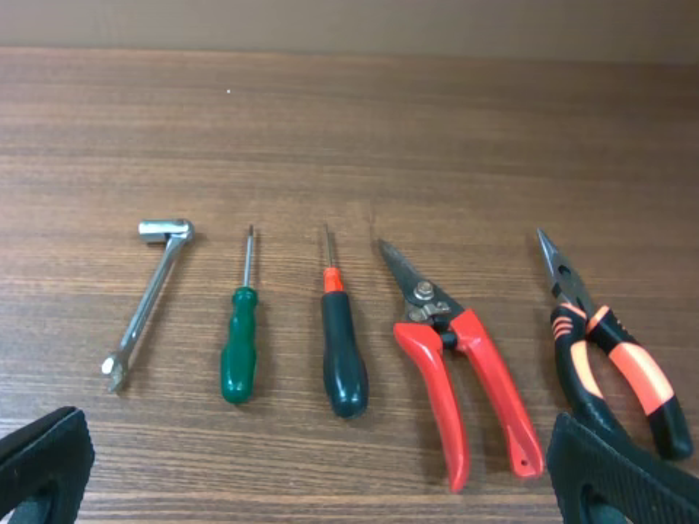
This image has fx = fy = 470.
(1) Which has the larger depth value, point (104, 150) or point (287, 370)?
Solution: point (104, 150)
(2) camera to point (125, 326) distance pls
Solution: 27.1 centimeters
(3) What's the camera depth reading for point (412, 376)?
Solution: 26.6 centimeters
